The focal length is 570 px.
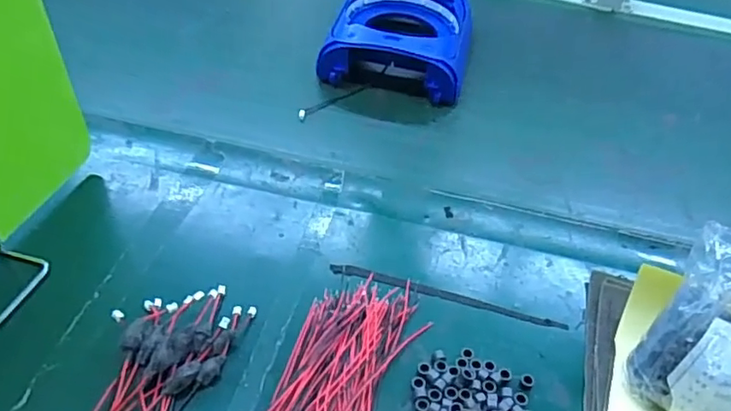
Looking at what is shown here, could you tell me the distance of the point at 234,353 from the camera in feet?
1.374

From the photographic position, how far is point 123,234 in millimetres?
491

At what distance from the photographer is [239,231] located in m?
0.506

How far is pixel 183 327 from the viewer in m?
0.408

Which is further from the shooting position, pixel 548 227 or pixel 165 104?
pixel 165 104

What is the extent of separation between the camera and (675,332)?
1.212ft

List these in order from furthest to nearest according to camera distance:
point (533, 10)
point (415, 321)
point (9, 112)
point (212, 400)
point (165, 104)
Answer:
point (533, 10)
point (165, 104)
point (9, 112)
point (415, 321)
point (212, 400)

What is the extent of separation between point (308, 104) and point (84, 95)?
21.9 centimetres

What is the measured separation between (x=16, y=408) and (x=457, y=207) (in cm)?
38.1

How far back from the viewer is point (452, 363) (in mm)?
418

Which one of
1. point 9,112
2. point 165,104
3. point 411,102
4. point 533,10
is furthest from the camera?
point 533,10

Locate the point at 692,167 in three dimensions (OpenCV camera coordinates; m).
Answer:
(0.370, -0.042, 0.629)

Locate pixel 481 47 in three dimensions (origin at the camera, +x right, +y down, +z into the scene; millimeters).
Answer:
(157, -211, 771)

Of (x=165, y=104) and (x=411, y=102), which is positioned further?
(x=411, y=102)

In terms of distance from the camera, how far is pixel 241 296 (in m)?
0.453

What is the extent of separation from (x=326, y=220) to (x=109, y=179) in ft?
0.655

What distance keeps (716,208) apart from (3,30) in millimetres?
690

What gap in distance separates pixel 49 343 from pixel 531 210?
421 mm

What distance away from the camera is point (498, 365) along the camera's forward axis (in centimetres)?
42.2

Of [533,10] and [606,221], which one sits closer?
[606,221]

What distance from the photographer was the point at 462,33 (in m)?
0.715

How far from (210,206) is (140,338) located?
0.518 ft

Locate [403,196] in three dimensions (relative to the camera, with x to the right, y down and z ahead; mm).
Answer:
(37, -9, 552)
